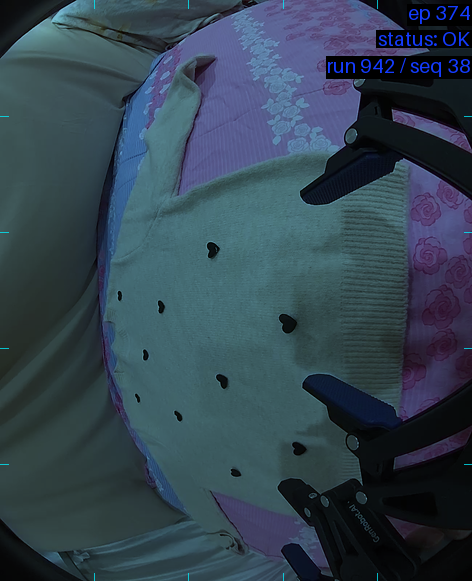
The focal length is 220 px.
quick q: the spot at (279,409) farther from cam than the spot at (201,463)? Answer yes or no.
no
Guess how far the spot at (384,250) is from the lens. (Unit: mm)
roughly 165 mm
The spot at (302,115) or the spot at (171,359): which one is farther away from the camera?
the spot at (171,359)
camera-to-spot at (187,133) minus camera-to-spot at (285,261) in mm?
roughly 81 mm
